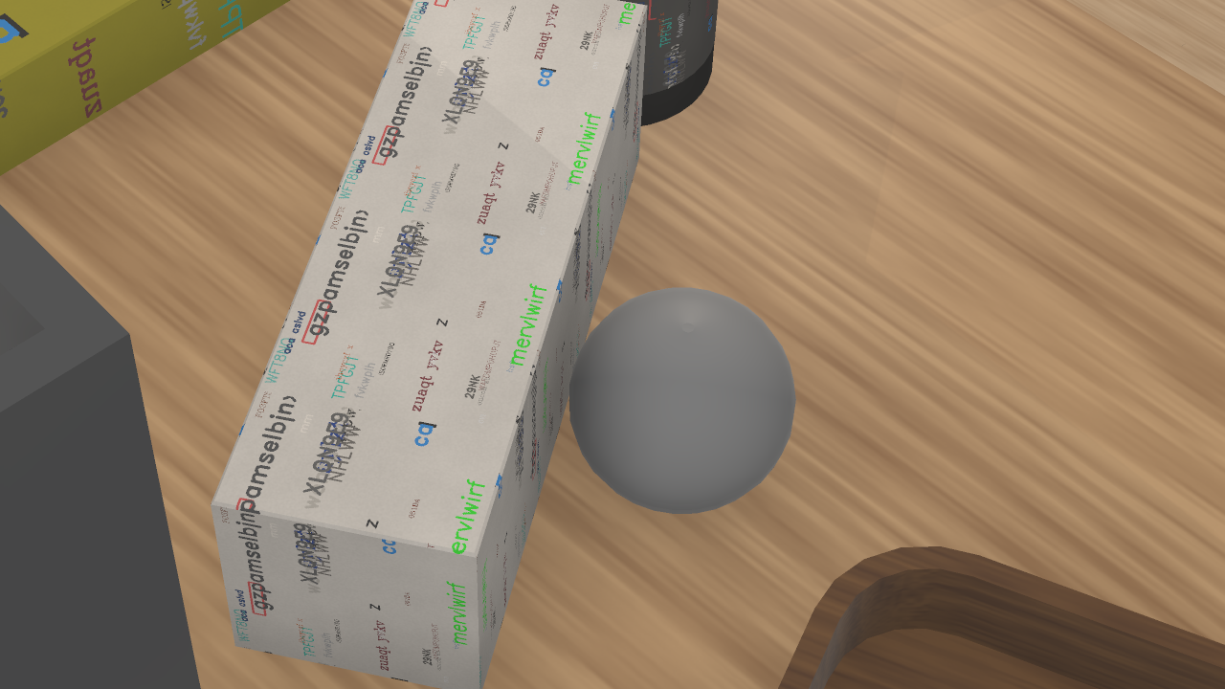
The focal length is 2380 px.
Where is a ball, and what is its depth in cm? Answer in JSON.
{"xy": [681, 400], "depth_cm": 66.8}
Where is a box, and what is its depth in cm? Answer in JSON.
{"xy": [434, 343], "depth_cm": 66.4}
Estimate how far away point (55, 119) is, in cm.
79.9
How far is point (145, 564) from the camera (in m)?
0.525
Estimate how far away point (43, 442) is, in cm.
47.3
